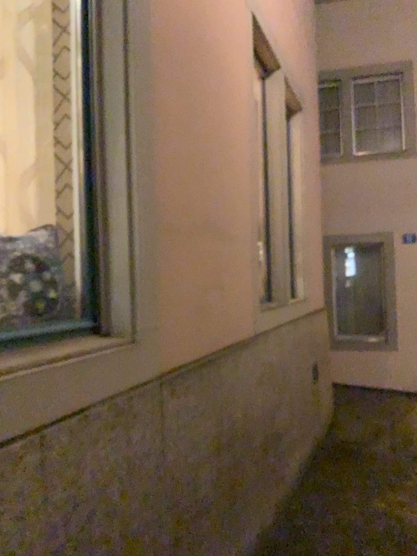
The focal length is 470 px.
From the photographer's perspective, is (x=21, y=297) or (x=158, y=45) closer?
(x=21, y=297)

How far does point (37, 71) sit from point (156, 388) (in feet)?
4.23

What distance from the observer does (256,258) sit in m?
3.17

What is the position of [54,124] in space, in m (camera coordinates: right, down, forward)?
(-0.60, -0.58, 1.83)

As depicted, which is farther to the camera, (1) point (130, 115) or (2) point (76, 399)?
(1) point (130, 115)

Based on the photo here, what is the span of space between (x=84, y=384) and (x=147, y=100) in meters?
1.03

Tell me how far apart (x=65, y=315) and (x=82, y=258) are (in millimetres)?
207

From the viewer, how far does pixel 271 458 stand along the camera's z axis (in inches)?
122

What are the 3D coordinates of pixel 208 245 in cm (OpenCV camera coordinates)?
(0, -13, 231)

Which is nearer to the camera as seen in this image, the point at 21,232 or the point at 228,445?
the point at 21,232

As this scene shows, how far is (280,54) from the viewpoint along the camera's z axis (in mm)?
4234

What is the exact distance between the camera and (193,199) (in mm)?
2145

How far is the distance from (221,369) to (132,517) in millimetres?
968

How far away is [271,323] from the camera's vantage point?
3.40 m

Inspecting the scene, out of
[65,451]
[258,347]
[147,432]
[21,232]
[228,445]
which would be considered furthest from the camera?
[258,347]

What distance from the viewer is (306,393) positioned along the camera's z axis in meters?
4.68

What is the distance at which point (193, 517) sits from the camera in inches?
74.5

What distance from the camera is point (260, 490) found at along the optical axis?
281 cm

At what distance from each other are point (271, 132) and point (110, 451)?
313 cm

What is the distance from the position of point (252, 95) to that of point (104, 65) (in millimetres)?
1800

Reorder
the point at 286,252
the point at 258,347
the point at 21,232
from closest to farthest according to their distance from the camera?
the point at 21,232, the point at 258,347, the point at 286,252

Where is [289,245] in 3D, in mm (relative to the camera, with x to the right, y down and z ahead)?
(737, -240, 4246)

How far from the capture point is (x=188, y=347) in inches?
79.4
